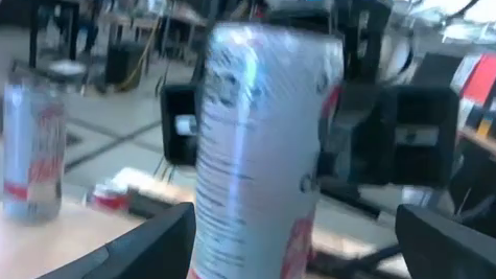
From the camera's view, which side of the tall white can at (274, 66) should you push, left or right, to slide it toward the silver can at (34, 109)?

right

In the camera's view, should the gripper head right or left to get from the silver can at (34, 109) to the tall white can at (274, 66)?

right

